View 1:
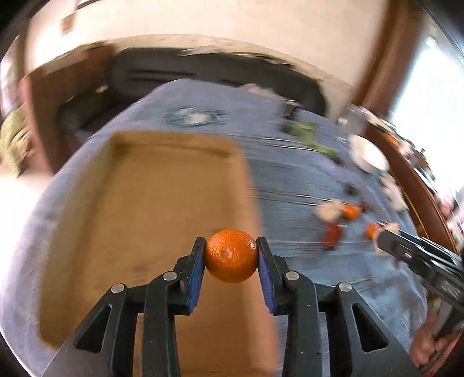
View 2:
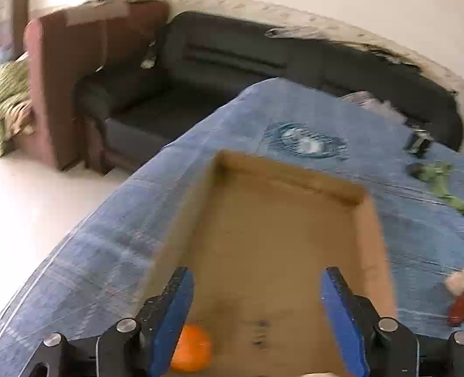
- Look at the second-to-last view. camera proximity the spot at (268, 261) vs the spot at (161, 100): the spot at (268, 261)
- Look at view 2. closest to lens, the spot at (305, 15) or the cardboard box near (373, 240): the cardboard box near (373, 240)
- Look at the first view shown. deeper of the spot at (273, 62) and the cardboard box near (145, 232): the spot at (273, 62)
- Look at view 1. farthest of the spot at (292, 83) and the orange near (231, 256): the spot at (292, 83)
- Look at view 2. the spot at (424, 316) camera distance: 21.8 cm
